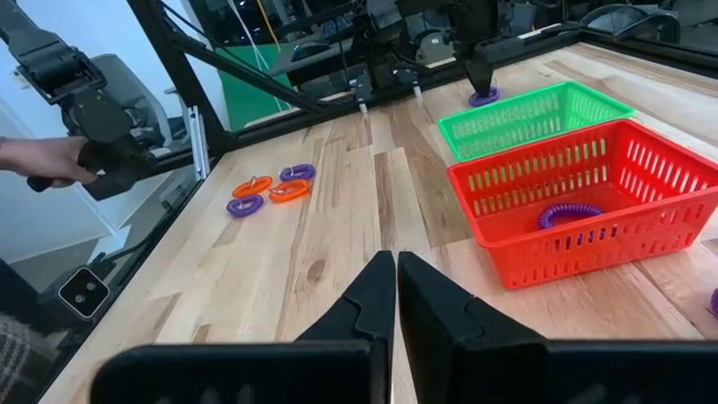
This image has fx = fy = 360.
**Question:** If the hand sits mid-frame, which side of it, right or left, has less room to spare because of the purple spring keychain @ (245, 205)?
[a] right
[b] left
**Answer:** [b] left

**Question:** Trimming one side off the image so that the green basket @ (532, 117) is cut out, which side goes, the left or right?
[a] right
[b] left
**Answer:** [a] right

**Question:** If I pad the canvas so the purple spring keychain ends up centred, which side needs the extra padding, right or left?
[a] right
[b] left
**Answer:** [b] left

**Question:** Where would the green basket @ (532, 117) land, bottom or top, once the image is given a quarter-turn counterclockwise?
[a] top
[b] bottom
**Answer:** [a] top

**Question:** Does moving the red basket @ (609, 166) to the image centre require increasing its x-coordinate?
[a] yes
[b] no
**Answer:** [b] no

